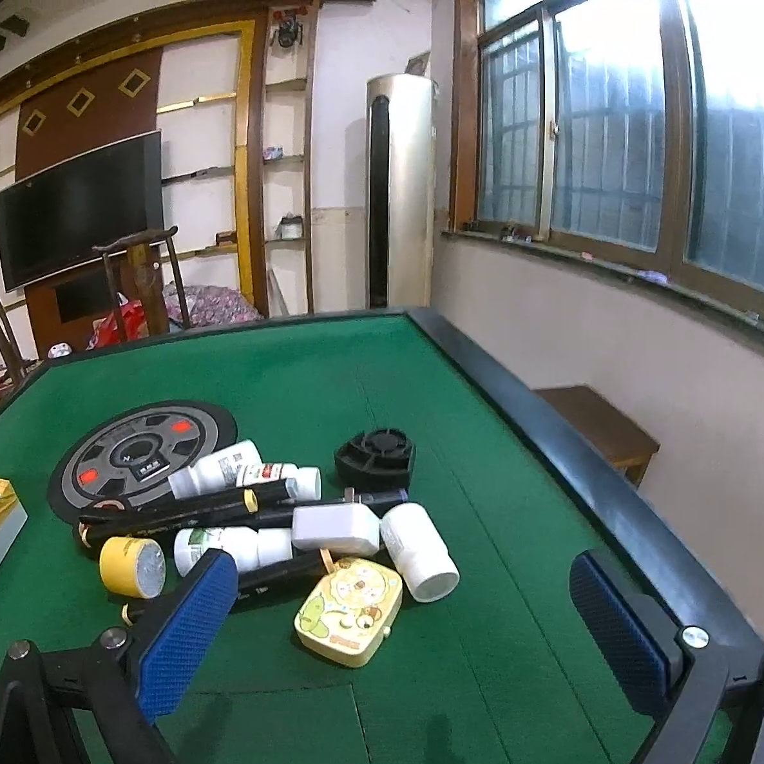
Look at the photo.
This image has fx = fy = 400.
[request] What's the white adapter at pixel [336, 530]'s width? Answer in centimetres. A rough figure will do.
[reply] Something like 3 centimetres.
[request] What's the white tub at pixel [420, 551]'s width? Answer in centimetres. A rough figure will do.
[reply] Something like 3 centimetres.
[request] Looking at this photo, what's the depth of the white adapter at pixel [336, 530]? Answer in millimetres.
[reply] Approximately 225 millimetres.
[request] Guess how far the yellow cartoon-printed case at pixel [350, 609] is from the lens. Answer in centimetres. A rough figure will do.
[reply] 20 centimetres from the camera.
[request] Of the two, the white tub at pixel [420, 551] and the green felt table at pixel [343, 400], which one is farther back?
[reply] The green felt table is deeper.
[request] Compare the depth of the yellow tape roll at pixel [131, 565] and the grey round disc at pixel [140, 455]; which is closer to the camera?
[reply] Going with the yellow tape roll.
